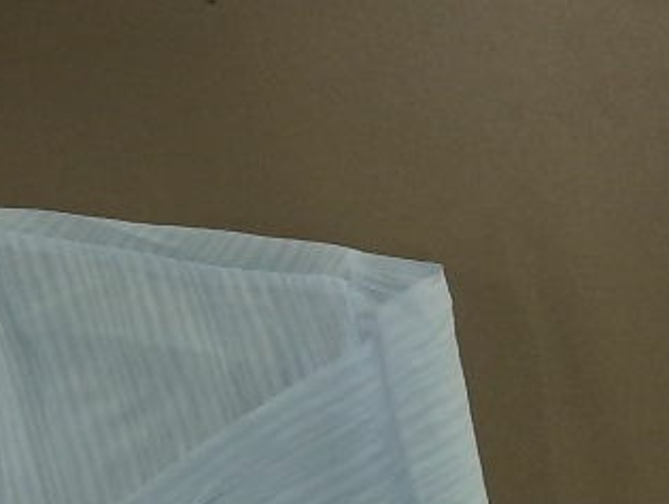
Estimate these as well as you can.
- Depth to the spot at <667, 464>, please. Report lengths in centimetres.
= 30
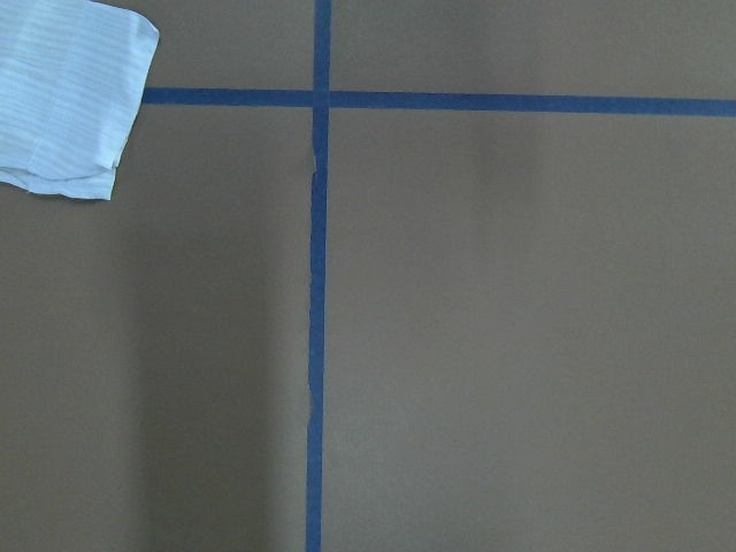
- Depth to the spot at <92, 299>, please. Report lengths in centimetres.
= 34
